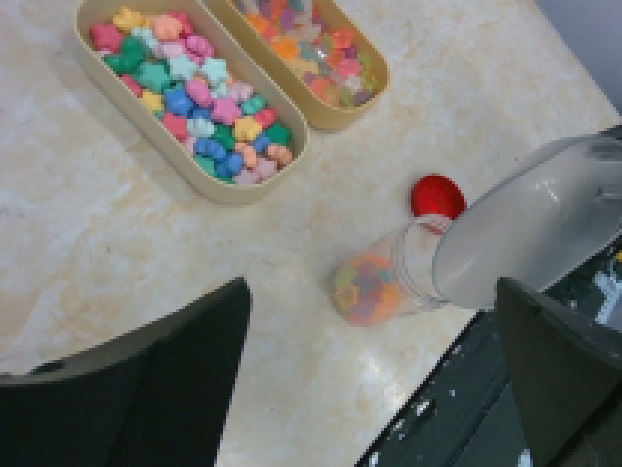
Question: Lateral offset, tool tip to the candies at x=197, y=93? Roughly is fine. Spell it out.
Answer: Left by one hundred thirty-eight millimetres

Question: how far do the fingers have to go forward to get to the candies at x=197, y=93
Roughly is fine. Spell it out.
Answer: Two hundred fifteen millimetres

